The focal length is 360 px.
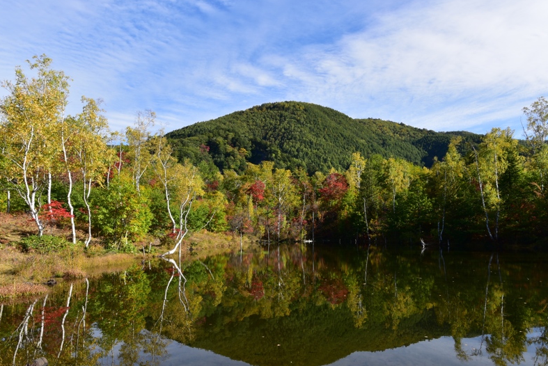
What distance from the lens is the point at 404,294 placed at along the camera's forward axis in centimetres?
1683

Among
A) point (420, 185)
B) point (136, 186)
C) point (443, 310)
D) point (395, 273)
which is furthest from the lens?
point (420, 185)

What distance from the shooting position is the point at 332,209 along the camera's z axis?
6829 cm

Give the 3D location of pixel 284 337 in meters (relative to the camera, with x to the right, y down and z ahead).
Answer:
(0.36, 5.03, 11.54)

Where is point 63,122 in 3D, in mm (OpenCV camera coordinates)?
(-14910, -4241, 27205)

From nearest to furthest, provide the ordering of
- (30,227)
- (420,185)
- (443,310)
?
(443,310) → (30,227) → (420,185)

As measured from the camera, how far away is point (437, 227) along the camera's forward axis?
51.0 metres

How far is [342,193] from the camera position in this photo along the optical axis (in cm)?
6726

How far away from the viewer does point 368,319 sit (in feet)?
43.0

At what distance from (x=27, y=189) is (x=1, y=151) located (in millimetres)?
3499

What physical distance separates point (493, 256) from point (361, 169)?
42398 mm

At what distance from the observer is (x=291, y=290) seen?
19.7 meters

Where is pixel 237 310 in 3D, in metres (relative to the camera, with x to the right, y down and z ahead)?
(-1.54, 5.44, 15.26)

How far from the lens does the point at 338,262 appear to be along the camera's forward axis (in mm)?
32963

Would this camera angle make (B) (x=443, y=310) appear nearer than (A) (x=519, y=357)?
No

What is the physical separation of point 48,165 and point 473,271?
95.4 ft

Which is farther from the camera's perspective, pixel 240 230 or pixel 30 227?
pixel 240 230

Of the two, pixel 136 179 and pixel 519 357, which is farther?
pixel 136 179

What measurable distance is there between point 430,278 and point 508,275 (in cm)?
456

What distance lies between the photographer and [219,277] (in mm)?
24177

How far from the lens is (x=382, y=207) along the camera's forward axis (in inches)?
2331

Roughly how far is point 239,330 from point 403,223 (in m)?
47.1

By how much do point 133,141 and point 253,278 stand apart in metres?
25.1
